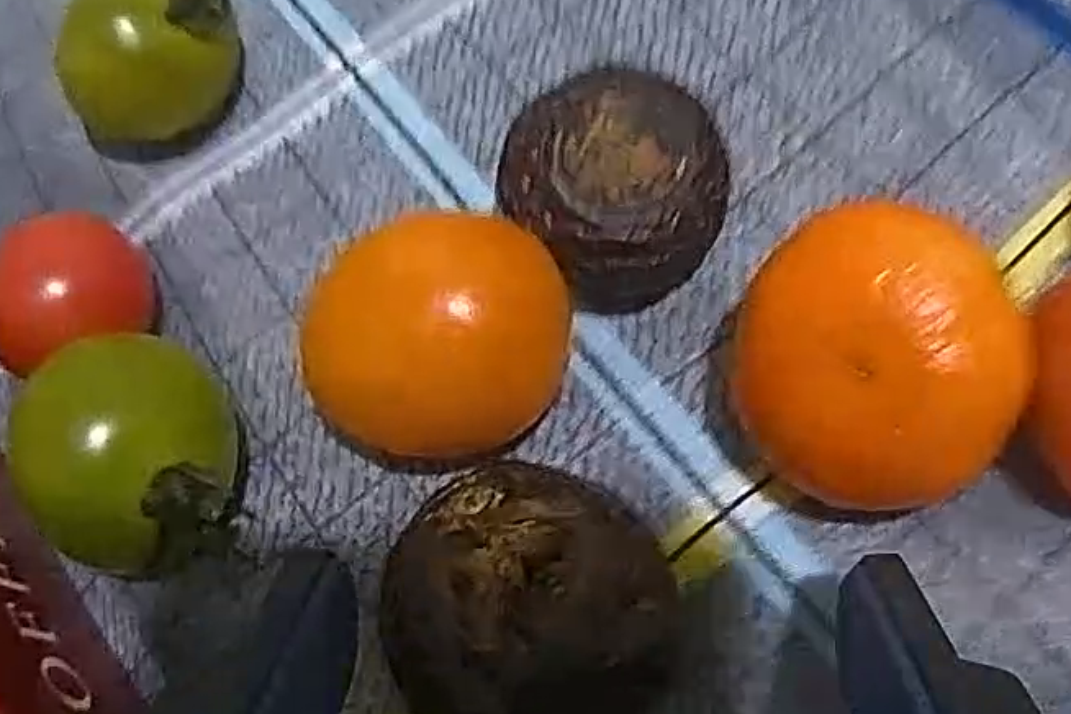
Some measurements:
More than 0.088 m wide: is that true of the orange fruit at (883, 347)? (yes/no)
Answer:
No.
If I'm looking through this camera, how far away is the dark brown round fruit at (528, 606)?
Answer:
0.118 m.
